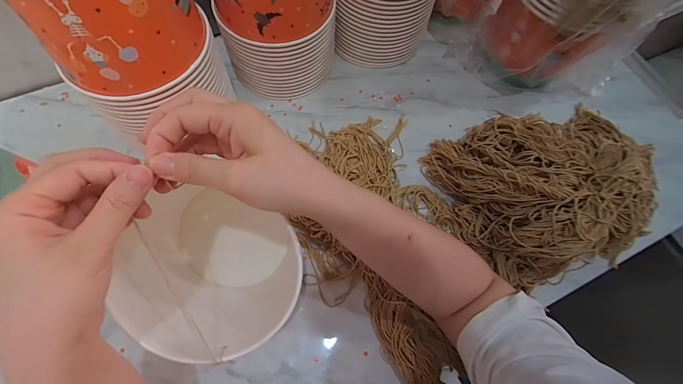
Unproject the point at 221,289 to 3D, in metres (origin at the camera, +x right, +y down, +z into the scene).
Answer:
(-0.144, 0.116, 0.405)

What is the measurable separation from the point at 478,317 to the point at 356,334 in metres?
0.153

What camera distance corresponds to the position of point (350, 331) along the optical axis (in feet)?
1.361

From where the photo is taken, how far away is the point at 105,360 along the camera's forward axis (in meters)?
0.229

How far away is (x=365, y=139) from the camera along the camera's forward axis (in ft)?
1.644

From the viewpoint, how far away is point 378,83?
0.553 m

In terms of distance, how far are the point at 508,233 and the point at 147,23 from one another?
0.441 m

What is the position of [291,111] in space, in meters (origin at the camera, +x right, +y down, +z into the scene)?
(-0.078, -0.124, 0.524)

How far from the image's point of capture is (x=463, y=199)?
1.502ft

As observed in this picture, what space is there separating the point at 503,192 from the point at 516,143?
7.9cm

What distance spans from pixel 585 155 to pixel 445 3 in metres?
0.318

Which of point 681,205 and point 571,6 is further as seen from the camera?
point 681,205

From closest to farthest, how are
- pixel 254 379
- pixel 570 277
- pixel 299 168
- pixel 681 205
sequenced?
1. pixel 299 168
2. pixel 254 379
3. pixel 570 277
4. pixel 681 205

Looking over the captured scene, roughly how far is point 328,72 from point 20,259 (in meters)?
0.449

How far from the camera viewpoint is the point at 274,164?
0.226 meters

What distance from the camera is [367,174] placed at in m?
0.472

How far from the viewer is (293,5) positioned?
1.287 feet

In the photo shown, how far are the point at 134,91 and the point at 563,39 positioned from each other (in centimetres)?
49.9

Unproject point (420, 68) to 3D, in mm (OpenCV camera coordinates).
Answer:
(131, -206, 562)

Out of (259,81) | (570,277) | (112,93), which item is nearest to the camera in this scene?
(112,93)

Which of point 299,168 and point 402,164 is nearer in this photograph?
point 299,168

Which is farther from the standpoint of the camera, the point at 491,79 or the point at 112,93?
the point at 491,79

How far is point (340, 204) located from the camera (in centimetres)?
24.9
